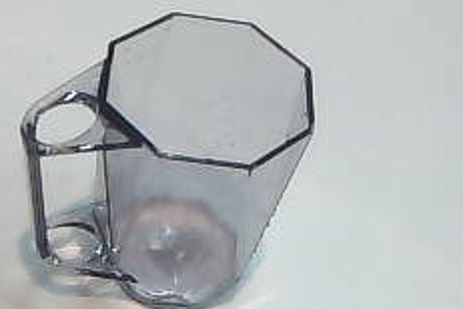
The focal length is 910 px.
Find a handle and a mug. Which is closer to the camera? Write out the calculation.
Handle: at (103, 137), depth ≈ 31.8 cm
Mug: at (201, 103), depth ≈ 37.1 cm
Depths: 31.8 < 37.1
Closer to the camera: handle
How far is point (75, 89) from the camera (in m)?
0.327
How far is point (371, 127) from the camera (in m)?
0.477
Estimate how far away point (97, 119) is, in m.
0.320
